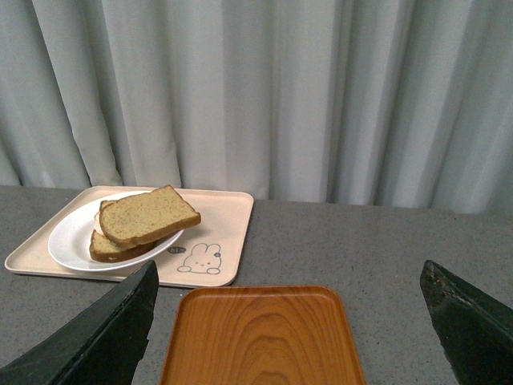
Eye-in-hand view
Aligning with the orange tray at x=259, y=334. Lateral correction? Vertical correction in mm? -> left 6 millimeters and down 287 millimeters
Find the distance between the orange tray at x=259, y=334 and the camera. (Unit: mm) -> 406 millimeters
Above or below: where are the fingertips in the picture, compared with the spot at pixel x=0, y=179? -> below
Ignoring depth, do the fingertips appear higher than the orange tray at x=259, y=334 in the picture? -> yes
